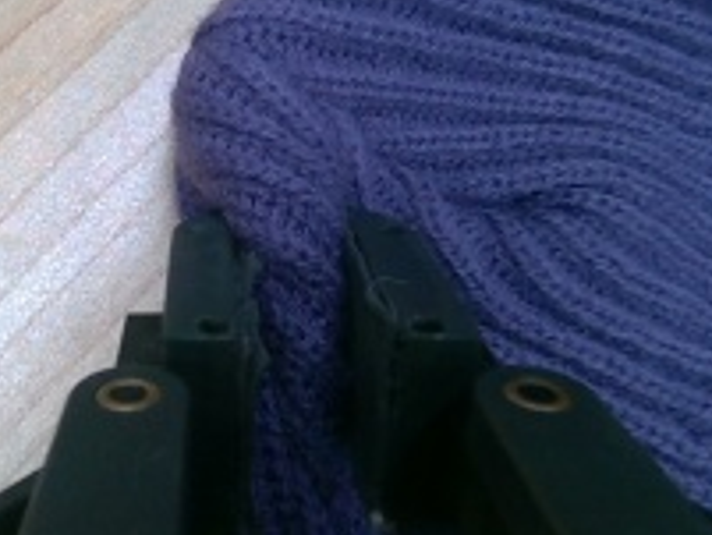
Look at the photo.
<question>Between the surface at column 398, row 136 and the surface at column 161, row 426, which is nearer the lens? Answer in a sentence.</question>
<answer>The surface at column 161, row 426 is closer.</answer>
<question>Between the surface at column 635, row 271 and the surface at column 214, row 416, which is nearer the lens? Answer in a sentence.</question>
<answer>The surface at column 214, row 416 is closer.</answer>
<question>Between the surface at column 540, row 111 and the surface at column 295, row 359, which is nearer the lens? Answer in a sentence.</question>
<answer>The surface at column 295, row 359 is closer.</answer>
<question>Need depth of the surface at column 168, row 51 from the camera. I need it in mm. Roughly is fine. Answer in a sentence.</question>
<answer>It's 121 millimetres away.</answer>
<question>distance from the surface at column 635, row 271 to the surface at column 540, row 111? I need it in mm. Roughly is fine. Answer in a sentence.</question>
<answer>That's roughly 26 millimetres.</answer>
